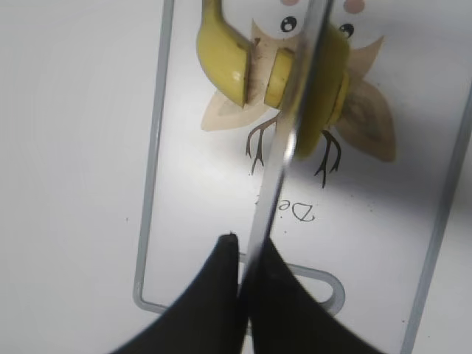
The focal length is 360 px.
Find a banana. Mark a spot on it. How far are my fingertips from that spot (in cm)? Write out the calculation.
Where the fingertips would meet: at (245, 264), depth: about 12.0 cm
Banana: at (223, 51), depth: about 22.7 cm
Ahead = object depth - fingertip depth = 22.7 - 12.0 = 10.7 cm
Right of the fingertips: about -1.1 cm
Down from the fingertips: about -10.4 cm
Distance = sqrt(ahead^2 + right^2 + down^2) = sqrt(10.7^2 + (-1.1)^2 + (-10.4)^2) = 15.0 cm
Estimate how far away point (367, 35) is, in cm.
24.1
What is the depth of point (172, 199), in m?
0.283
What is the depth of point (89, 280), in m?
0.313
